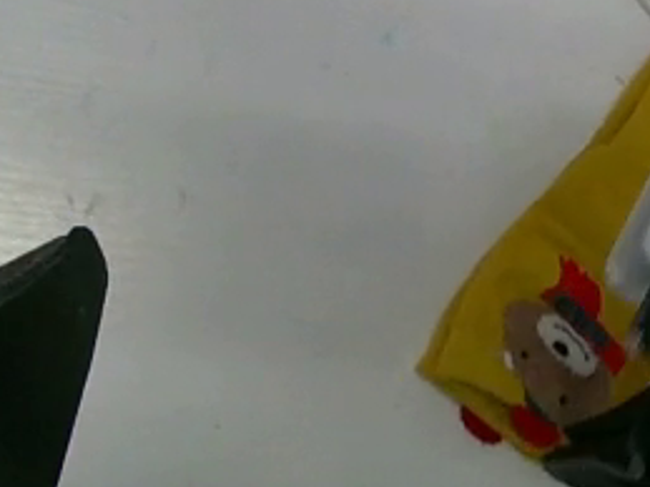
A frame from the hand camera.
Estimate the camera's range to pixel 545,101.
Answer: Pixel 545,101 sits about 39.5 centimeters away.
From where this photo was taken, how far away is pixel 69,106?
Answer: Close to 35.3 centimeters.
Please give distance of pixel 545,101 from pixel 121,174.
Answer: Just about 17.0 centimeters.
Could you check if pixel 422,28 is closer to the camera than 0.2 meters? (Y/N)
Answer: N
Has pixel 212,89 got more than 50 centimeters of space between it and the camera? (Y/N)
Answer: N
